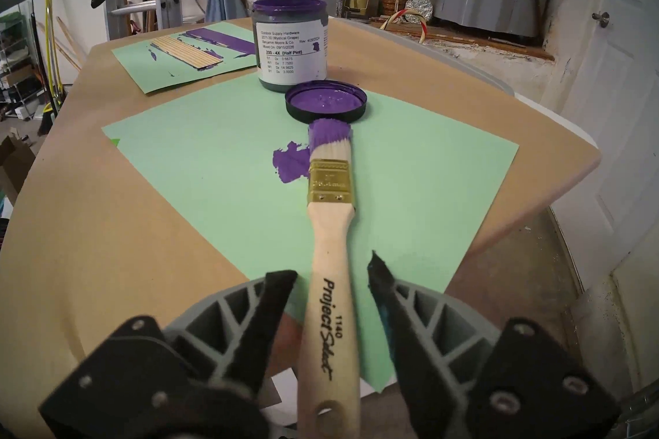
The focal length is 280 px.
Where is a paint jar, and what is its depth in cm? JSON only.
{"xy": [290, 26], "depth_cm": 23.2}
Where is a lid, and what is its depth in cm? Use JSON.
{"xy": [321, 98], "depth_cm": 25.5}
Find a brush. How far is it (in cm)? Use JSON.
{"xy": [329, 353], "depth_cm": 9.3}
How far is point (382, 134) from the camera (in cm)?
22.2
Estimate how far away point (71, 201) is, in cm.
15.5
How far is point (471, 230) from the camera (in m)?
0.151
